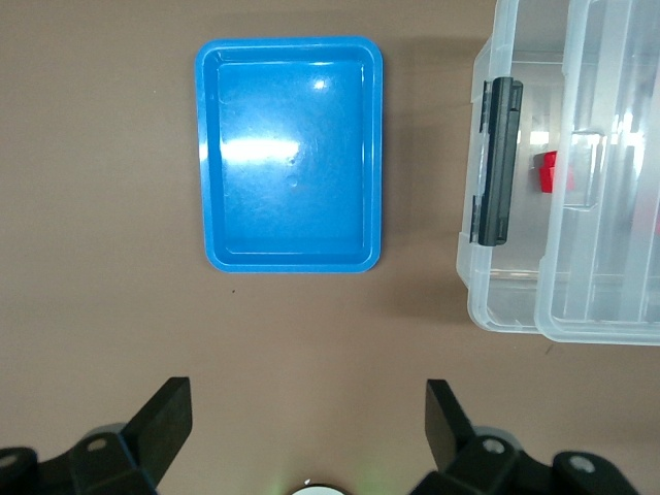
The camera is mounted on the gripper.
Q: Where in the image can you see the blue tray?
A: <292, 155>
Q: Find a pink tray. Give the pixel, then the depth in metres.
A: I can't tell, because I don't see any pink tray.
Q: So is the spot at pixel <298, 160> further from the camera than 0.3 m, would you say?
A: yes
